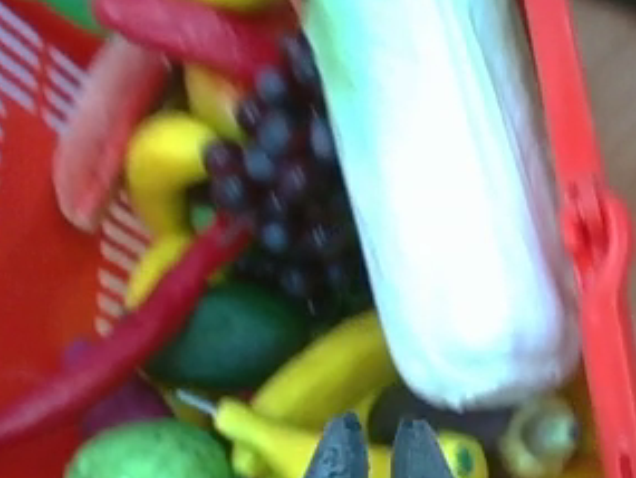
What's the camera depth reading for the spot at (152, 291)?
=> Around 18.1 inches
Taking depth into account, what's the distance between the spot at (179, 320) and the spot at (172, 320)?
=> Around 0.2 inches
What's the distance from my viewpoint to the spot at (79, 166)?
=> Around 20.6 inches
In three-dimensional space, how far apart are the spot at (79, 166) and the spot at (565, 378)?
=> Around 12.1 inches
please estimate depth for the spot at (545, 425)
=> Around 12.2 inches
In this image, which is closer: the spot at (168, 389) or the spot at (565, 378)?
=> The spot at (565, 378)
